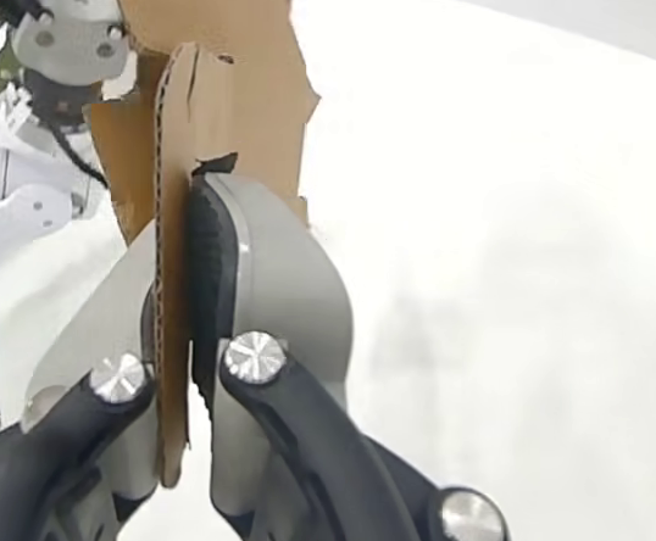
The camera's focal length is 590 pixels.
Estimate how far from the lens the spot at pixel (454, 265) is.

0.430 m

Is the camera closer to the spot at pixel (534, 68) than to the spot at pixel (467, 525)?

No

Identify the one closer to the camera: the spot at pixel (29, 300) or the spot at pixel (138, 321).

The spot at pixel (138, 321)

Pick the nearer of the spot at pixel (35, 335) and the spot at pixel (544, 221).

The spot at pixel (544, 221)

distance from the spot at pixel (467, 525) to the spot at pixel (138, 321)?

0.056 m

